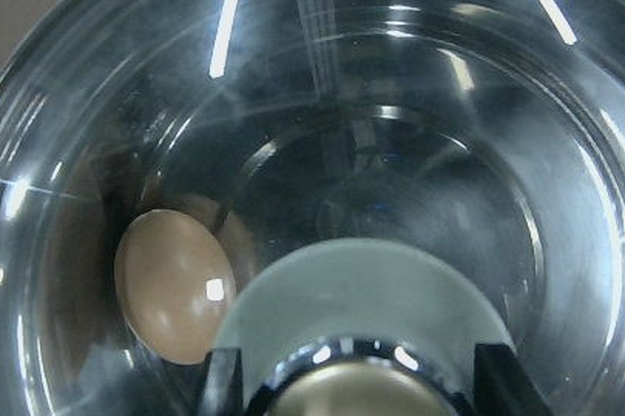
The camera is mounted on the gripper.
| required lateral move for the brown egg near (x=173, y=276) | left |
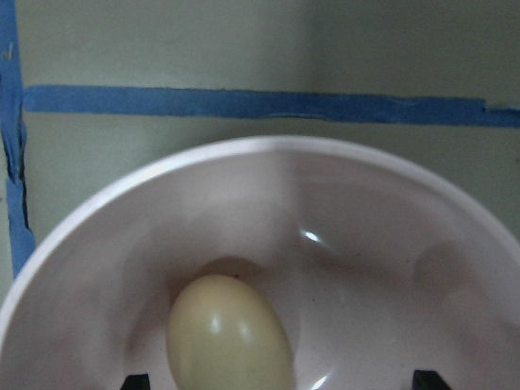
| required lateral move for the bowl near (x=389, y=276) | right |
